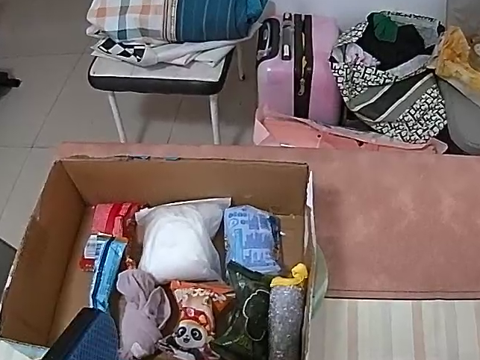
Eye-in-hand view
Q1. What depth direction, closer to the camera or farther from it, takes the mauve cloth at [406, 225] to the pink suitcase at [294, 76]?
A1. farther

Q2. If the pink suitcase at [294, 76] is your reference, is the mauve cloth at [406, 225] up or down in this image?
A2. down

Q3. Is the mauve cloth at [406, 225] found to the left or right of the pink suitcase at [294, 76] in this wrist-cam image?
A3. right

Q4. In terms of width, is the pink suitcase at [294, 76] larger than 20 inches? Yes or no?
A4. no

